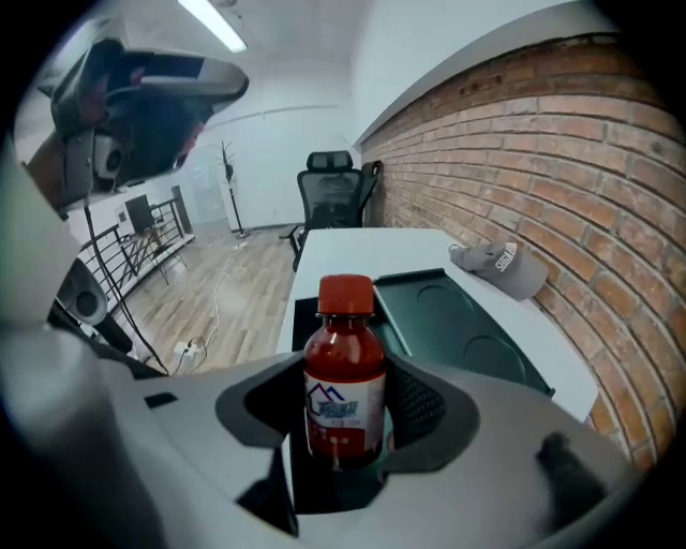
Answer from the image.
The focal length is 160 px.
Tell me how much more distant the spot at pixel [349, 123] is than the open box at [462, 322].
(a) 6.3 feet
(b) 8.9 feet
a
Judging from the image, how far is the spot at pixel [265, 341] from the open box at [462, 322]?
(a) 4.0 feet
(b) 2.2 feet
a
Could you estimate how far the spot at pixel [307, 134] is from the camera?
(a) 10.1 feet
(b) 14.7 feet
(c) 4.8 feet
(d) 7.0 feet
d
Can you tell how far the spot at pixel [265, 341] is from the camera?
(a) 3.5 feet
(b) 5.4 feet
a
does the camera sit more than 10 feet from the spot at pixel [212, 267]
(a) No
(b) Yes
a
Find the real distance, not the image one, between the spot at pixel [295, 336] and the spot at pixel [307, 134].
(a) 10.3 feet
(b) 20.7 feet
a
Not the pixel distance, the real one: how far is the spot at pixel [349, 123] from the spot at pixel [212, 267]?
(a) 10.1 feet
(b) 19.7 feet
a
